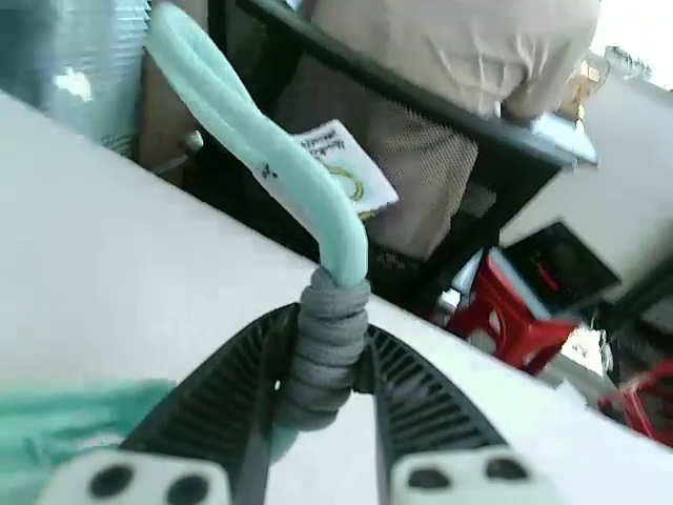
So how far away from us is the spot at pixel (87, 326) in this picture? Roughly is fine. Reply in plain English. The depth is 27cm.
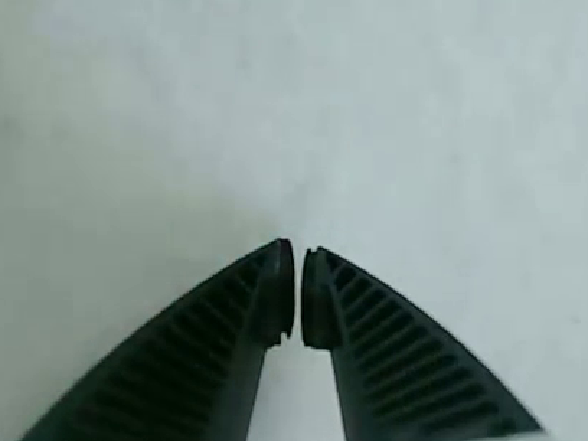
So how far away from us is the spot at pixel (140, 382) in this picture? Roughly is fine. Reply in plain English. The depth is 10cm.
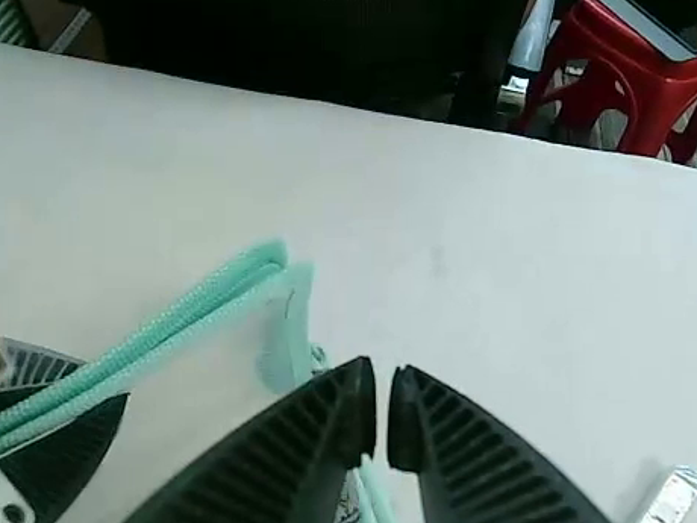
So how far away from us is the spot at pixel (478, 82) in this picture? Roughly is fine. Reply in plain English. The depth is 68cm.
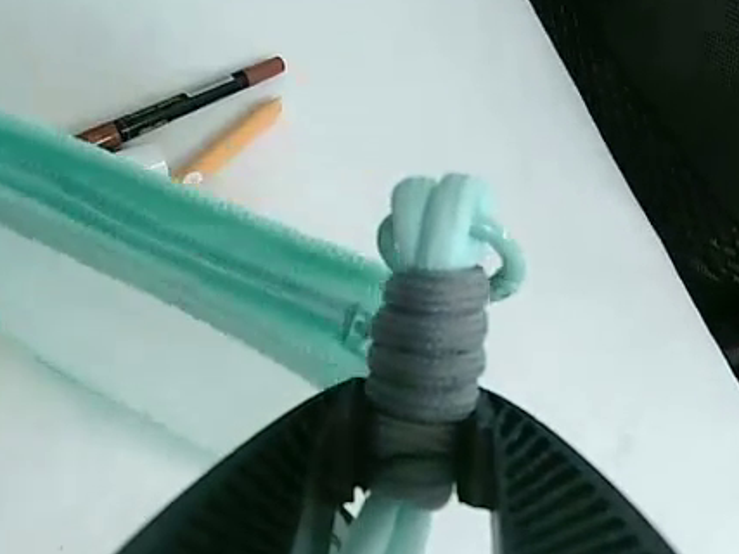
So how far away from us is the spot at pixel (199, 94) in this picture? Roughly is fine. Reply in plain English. The depth is 39cm.
